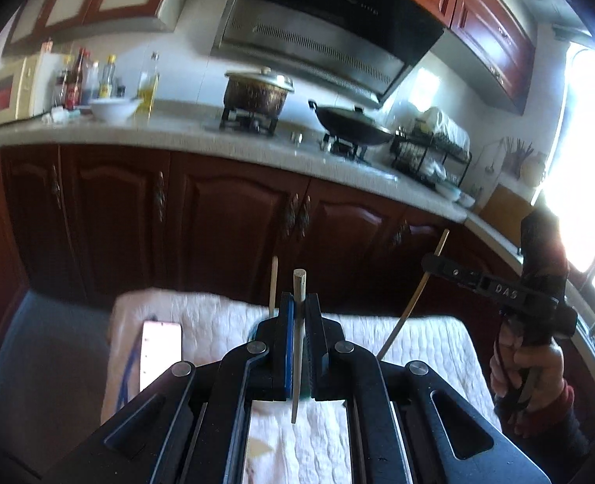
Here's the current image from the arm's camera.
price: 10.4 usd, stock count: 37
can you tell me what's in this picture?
a kitchen with pots on the stove and a black gripper holding a thin stick over a quilted white cloth, with a phone lying nearby and a hand holding another gripper on the right.
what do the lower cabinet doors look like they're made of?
dark reddish wood
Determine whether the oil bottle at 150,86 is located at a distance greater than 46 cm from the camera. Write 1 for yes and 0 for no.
1
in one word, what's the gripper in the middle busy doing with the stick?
holding
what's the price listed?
10.4 usd
